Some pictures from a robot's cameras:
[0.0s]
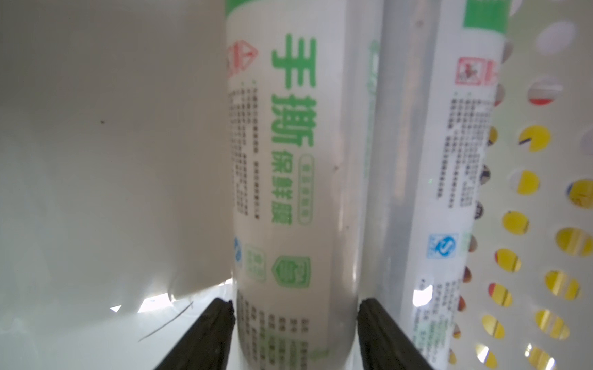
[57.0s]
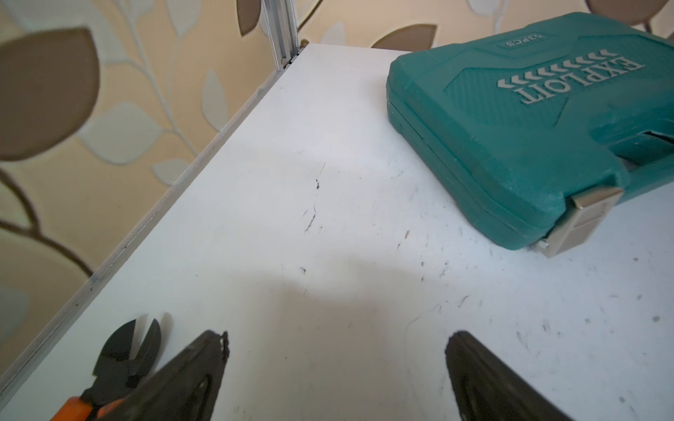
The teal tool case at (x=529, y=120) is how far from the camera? 16.4 cm
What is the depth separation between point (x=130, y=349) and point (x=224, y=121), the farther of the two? 19.8 cm
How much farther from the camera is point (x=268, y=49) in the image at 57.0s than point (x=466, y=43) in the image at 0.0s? 33.4 cm
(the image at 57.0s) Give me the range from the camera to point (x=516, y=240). 15.2 cm
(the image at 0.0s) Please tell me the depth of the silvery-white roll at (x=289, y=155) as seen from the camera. 5.7 cm
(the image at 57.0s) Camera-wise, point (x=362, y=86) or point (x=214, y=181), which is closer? point (x=214, y=181)
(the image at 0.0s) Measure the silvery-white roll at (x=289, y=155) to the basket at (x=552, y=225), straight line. 9.7 cm
